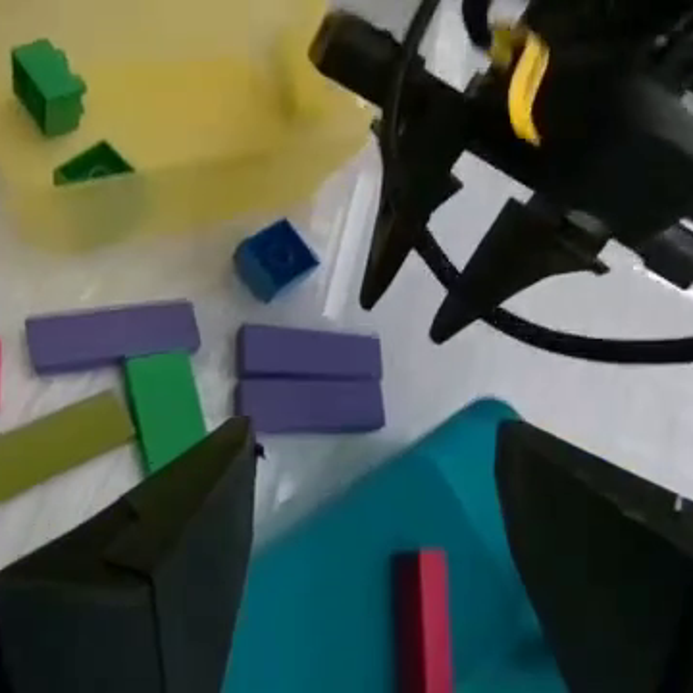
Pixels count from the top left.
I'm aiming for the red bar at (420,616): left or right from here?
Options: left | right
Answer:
right
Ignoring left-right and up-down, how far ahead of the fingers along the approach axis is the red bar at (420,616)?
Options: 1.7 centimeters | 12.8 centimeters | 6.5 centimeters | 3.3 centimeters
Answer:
12.8 centimeters
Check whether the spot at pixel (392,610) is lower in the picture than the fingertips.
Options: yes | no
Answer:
yes
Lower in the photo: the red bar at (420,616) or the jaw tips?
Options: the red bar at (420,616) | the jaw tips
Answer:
the red bar at (420,616)
